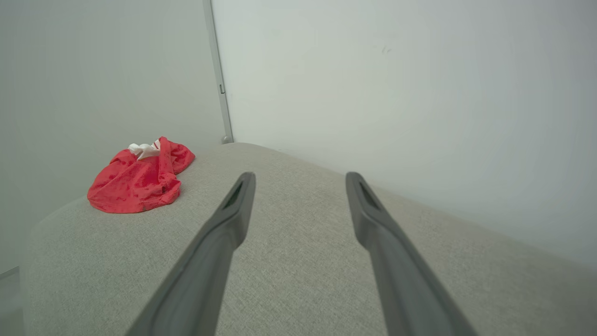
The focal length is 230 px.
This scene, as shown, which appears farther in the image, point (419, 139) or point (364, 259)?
point (419, 139)

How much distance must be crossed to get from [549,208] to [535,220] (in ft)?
0.123

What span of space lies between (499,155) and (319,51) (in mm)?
490

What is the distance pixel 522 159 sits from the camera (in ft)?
1.389

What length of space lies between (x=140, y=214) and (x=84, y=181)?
499mm

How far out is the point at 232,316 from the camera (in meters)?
0.235

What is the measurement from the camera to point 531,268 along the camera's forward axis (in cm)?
28.3

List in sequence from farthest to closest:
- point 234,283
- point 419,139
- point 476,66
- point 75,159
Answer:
point 75,159, point 419,139, point 476,66, point 234,283

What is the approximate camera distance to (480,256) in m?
0.301

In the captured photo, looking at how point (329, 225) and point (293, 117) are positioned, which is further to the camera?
point (293, 117)

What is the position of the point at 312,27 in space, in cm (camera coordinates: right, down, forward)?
(4.2, -37.5, 61.3)

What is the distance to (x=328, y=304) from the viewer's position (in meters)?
0.242

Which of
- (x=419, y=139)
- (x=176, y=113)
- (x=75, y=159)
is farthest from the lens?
(x=176, y=113)

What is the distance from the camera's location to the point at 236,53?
2.759ft

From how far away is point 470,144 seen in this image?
1.548 feet

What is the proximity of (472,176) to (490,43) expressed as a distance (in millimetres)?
266

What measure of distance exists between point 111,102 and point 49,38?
0.669 feet

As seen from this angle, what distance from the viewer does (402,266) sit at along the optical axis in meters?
0.064

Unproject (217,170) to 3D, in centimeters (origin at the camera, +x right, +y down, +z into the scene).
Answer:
(-18.1, 1.1, 51.5)

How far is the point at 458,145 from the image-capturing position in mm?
487

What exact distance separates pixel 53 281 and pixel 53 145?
517mm

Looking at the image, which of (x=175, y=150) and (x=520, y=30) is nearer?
(x=520, y=30)

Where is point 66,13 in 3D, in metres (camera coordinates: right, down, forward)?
(-0.598, -0.394, 0.548)
